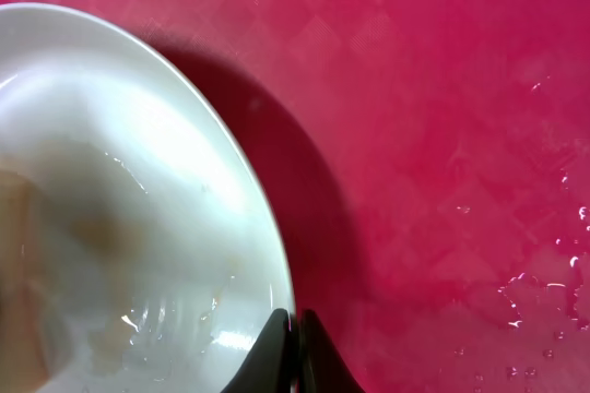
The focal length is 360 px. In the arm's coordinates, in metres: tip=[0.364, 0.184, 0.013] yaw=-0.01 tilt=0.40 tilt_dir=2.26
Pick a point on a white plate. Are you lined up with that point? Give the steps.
White plate: at (77, 110)
Spot straight below the gripper: (308, 299)
Error right in the picture ~ -0.083 m
Error up in the picture ~ 0.060 m
Picture right, in the arm's axes = (cos(yaw), sin(yaw)) = (cos(-0.01), sin(-0.01)) = (1.000, -0.010)
Picture up, in the arm's axes = (-sin(yaw), cos(yaw)) = (0.010, 1.000)
Move = error right * picture right + error up * picture up = -0.083 * (1.000, -0.010) + 0.060 * (0.010, 1.000) = (-0.082, 0.061) m
Goal = tip + move = (0.364, 0.184) + (-0.082, 0.061) = (0.282, 0.245) m
Distance to move = sqrt((-0.082)**2 + 0.061**2) = 0.102 m
Lined up (within 0.02 m)? 0.102 >= 0.02, so no
